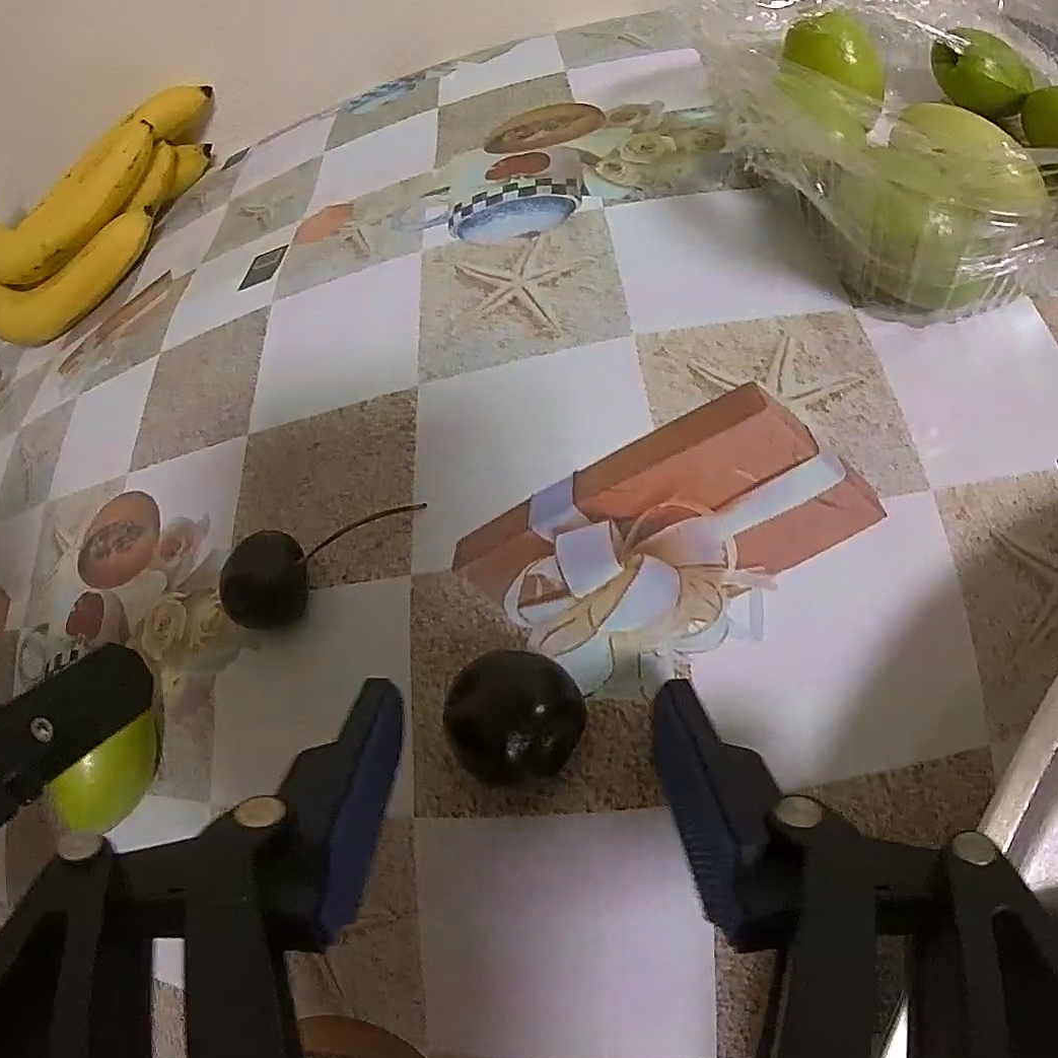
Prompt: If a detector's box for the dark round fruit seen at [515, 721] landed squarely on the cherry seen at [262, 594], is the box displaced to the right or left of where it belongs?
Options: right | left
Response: left

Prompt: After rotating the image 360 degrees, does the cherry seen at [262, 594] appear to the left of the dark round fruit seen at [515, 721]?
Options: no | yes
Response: yes

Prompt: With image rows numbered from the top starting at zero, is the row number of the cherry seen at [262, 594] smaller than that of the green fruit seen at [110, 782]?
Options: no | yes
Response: yes

